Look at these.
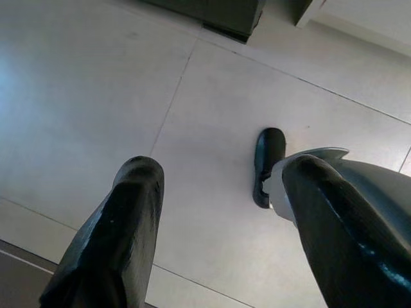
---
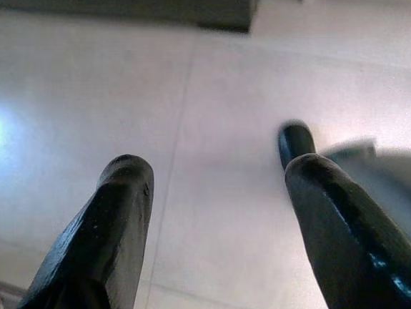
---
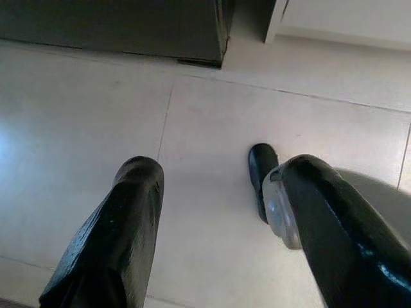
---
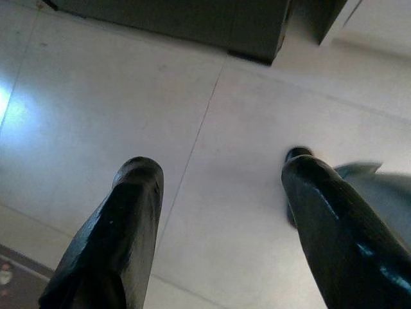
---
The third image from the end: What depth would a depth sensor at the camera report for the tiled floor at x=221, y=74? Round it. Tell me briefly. The camera is 60 cm from the tiled floor at x=221, y=74.
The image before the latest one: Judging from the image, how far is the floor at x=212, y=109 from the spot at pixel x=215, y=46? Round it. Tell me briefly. I get 16 cm.
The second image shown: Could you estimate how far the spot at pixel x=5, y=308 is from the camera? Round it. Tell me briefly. The camera is 72 cm from the spot at pixel x=5, y=308.
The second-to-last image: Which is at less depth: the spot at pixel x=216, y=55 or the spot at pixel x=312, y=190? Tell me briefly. The spot at pixel x=312, y=190, it seems.
